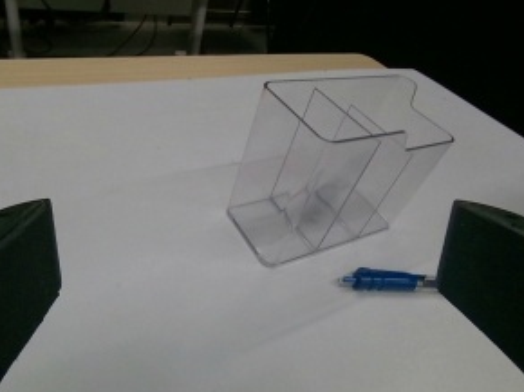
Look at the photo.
**Question:** As a diptych made by cutting this image in two, which panel omits the blue pen seen at (367, 279), left or right?
**Answer:** left

**Question:** To centre the blue pen seen at (367, 279) in the frame, would a right or left pan of the camera help?
**Answer:** right

